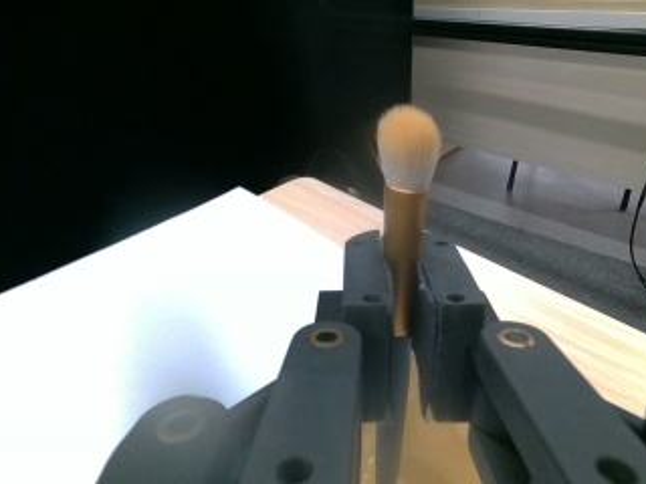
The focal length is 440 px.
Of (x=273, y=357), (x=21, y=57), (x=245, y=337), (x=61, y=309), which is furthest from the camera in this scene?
(x=21, y=57)

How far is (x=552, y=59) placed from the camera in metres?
1.18

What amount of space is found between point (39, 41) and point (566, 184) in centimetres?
172.0

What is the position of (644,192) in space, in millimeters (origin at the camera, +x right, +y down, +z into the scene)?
(874, -134, 1115)

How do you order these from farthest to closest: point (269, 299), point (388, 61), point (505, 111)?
point (505, 111) → point (388, 61) → point (269, 299)

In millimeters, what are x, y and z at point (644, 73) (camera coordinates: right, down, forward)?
(802, -421, 1022)

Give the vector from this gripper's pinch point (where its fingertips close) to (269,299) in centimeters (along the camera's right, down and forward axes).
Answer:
(-6.5, 4.3, 28.3)

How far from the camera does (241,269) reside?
0.43m

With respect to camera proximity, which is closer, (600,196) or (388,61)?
(388,61)

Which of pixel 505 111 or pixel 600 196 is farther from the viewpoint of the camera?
pixel 600 196

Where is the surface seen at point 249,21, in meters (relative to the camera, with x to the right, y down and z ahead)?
(-0.181, -0.551, 1.105)

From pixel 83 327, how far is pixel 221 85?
2.806 feet

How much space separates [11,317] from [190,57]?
2.588ft

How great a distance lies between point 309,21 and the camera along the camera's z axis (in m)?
1.13

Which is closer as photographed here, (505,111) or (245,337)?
(245,337)

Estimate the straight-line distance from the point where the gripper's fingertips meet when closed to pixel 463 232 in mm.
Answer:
1507

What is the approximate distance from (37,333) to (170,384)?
156mm

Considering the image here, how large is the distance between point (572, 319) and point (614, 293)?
106.5 cm

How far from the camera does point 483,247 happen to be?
1458 millimetres

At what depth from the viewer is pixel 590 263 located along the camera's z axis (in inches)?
51.54

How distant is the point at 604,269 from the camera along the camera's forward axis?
1.28 meters

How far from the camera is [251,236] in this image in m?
0.48

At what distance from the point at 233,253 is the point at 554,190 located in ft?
5.18

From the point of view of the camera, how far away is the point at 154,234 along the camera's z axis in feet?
1.68

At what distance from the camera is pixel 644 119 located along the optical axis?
106.6cm

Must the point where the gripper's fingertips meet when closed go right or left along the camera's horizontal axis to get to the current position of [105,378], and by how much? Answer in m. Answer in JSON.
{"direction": "left", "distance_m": 0.183}

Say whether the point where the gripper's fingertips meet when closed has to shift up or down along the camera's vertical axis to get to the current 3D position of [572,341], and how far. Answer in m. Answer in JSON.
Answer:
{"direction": "down", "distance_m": 0.070}
